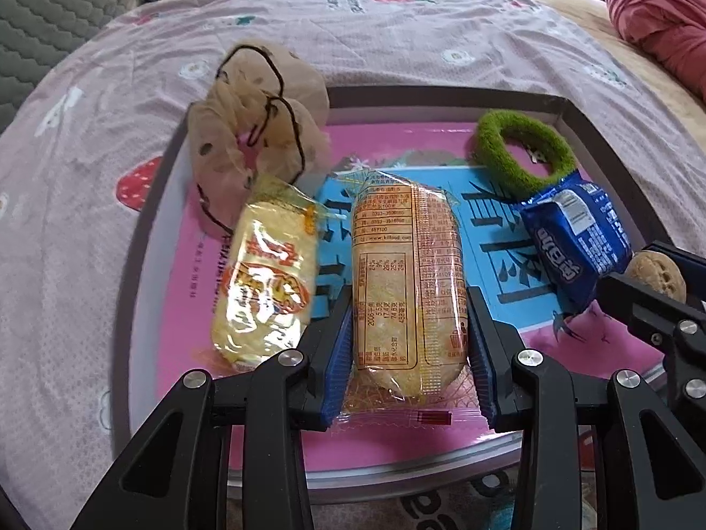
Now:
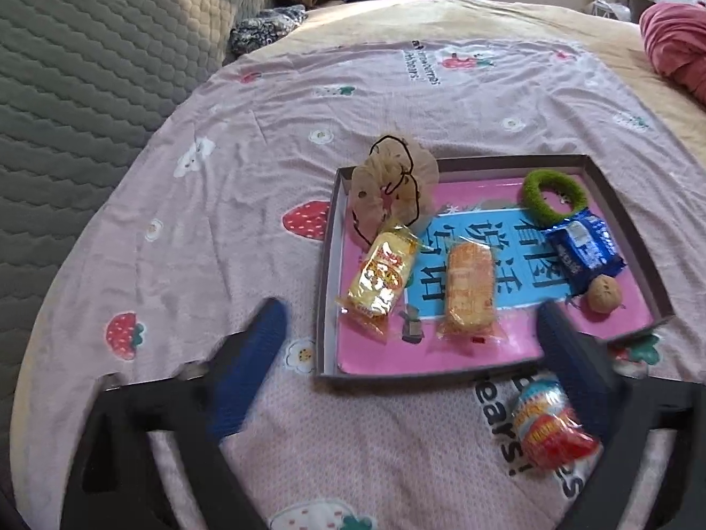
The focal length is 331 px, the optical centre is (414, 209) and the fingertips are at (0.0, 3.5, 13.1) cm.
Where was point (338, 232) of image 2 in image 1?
[175, 203]
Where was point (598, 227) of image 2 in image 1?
[601, 201]
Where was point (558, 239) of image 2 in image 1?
[541, 219]
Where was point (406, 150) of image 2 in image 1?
[271, 66]
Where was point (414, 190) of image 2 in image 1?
[290, 124]
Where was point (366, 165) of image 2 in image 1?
[209, 100]
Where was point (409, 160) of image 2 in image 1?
[277, 80]
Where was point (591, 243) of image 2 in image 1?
[596, 229]
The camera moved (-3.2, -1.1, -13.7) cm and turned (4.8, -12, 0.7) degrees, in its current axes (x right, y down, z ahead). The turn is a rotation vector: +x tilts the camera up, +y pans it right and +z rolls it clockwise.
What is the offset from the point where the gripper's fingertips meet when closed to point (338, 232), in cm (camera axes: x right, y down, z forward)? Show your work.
In image 1: (175, 203)
Lens distortion: too large to triangulate
Estimated depth ≈ 32.0 cm
Right of the camera = (x - centre x) × depth / focal length = (338 - 414) × 32.0 / 331 = -7.3 cm
Down from the camera = (y - centre y) × depth / focal length = (232 - 209) × 32.0 / 331 = 2.2 cm
Offset = (right, down, depth) - fingertips = (-7.3, 2.2, 32.0) - (0.0, 3.5, 13.1) = (-7.3, -1.3, 18.9) cm
Would the fingertips close on that exact spot? no
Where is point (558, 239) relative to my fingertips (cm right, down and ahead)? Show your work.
In image 1: (541, 219)
Lens distortion: too large to triangulate
Estimated depth ≈ 28.6 cm
Right of the camera ≈ 13.5 cm
Down from the camera ≈ 2.8 cm
Offset = (right, down, depth) - fingertips = (13.5, 2.8, 28.6) - (0.0, 3.5, 13.1) = (13.5, -0.7, 15.5) cm
Would the fingertips close on that exact spot? no
